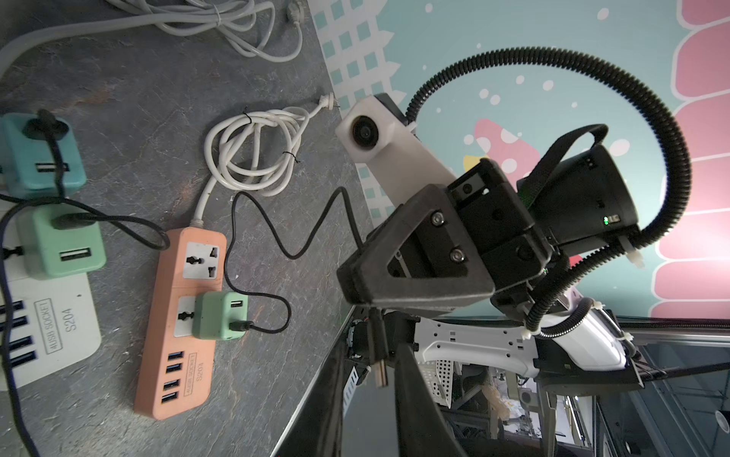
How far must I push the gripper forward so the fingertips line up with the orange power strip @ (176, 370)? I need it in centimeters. 8.7 centimeters more.
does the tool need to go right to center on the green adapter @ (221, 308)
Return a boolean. false
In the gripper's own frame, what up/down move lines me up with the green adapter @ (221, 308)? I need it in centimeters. Shift 8.3 centimeters down.
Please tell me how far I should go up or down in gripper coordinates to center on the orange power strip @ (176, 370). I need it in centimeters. Shift 12.8 centimeters down.
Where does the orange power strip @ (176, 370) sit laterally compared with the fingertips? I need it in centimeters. Approximately 17.4 centimeters left.
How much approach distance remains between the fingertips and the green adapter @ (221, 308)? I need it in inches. About 4.4 inches.
